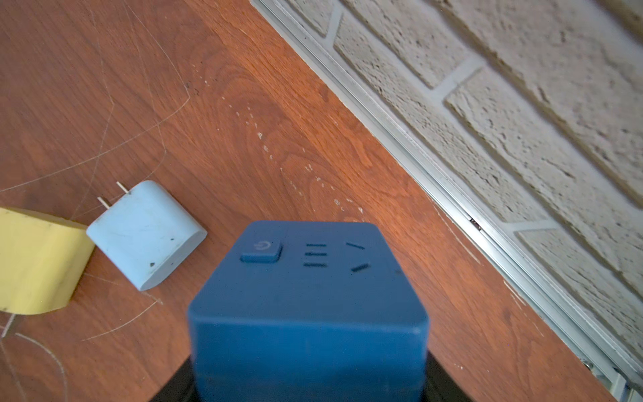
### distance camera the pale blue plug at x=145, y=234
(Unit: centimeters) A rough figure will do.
13 centimeters

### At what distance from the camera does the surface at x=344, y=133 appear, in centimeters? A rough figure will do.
20 centimeters

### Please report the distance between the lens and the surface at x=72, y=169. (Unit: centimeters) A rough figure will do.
15 centimeters

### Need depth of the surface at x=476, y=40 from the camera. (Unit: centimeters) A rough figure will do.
14 centimeters

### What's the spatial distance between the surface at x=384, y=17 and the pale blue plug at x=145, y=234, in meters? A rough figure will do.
0.22 meters

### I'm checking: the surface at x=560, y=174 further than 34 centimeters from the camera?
No

